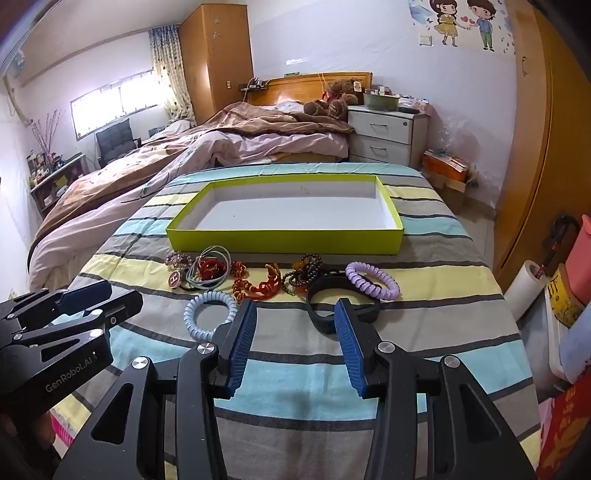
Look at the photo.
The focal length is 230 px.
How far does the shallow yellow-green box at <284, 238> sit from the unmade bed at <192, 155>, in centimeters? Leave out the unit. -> 66.3
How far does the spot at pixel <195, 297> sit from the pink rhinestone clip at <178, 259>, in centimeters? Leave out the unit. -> 6.9
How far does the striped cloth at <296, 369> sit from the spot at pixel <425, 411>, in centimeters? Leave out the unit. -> 10.2
